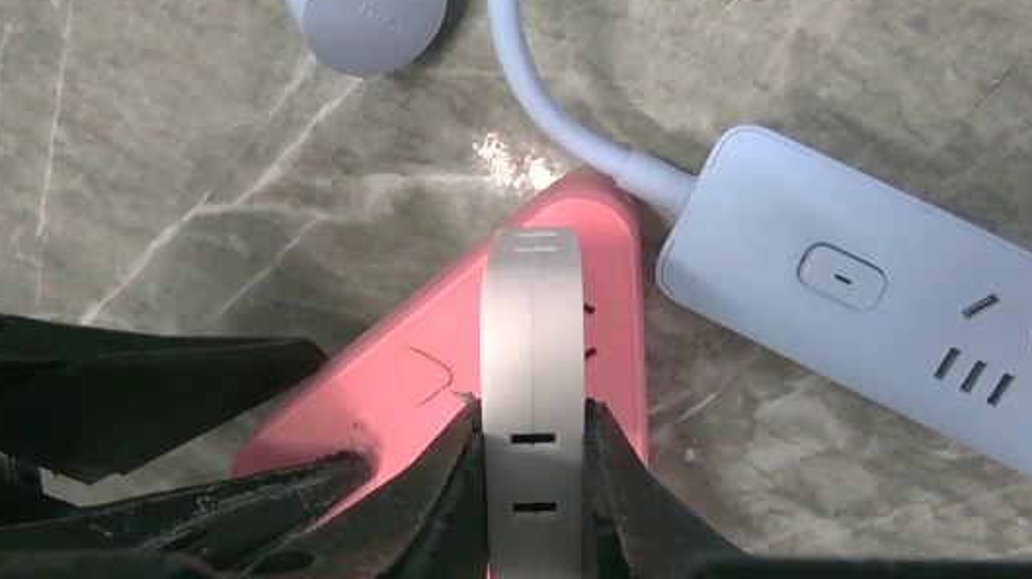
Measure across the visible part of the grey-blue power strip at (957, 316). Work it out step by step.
Actual span ≈ 4.4 cm
Endpoints: (909, 416), (997, 236)
Apparent span = √((997 − 909)² + (416 − 236)²) = 200 px
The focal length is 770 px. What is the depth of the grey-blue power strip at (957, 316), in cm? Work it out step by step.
Depth = focal length × actual span ÷ apparent span = 770 × 4.4 ÷ 200 = 16.9 cm
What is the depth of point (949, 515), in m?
0.215
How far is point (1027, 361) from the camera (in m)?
0.166
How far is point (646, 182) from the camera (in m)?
0.179
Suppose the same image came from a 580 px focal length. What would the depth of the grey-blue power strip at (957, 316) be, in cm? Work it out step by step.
Depth = focal length × actual span ÷ apparent span = 580 × 4.4 ÷ 200 = 12.8 cm
